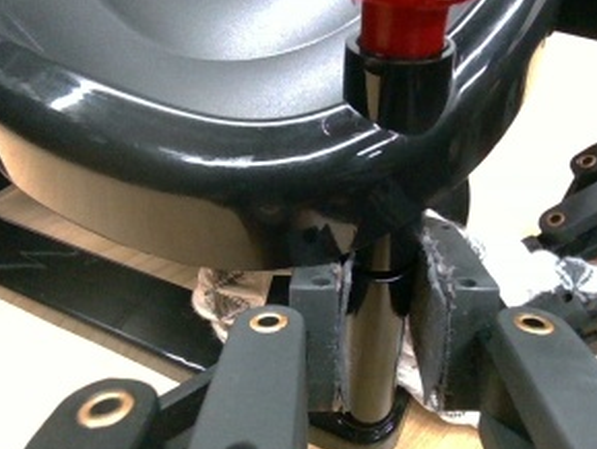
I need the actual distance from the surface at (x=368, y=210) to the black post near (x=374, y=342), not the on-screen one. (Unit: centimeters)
Roughly 3.7 cm.
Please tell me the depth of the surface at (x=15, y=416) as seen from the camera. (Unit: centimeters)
Roughly 15.2 cm.
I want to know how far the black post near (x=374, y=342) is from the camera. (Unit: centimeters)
Roughly 9.9 cm.
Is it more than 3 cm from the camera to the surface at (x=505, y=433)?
Yes.
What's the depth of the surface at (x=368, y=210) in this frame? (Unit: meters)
Roughly 0.077 m.
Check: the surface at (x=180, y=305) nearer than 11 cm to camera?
No.
